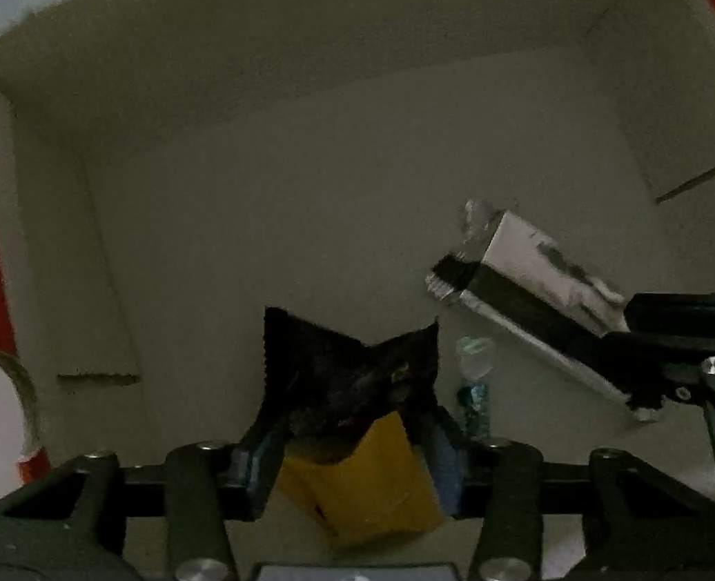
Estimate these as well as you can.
the point at (367, 37) depth estimate: 8 inches
closest between the point at (85, 429) and the point at (204, 179): The point at (85, 429)
depth of the point at (669, 24): 7 inches
nearer of the point at (81, 91) and the point at (563, 435): The point at (81, 91)
the point at (87, 103) z distance from camera: 6 inches
Euclidean distance the point at (85, 429) to the point at (563, 435): 8 inches
